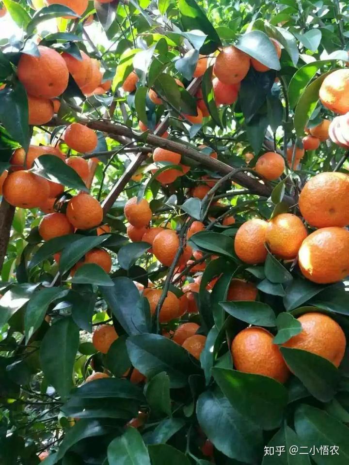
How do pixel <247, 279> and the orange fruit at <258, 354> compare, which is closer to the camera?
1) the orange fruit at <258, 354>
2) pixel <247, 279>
1
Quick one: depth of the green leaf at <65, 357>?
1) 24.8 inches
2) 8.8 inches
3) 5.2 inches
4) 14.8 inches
1
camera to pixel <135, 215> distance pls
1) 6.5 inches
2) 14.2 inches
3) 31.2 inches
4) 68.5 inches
3
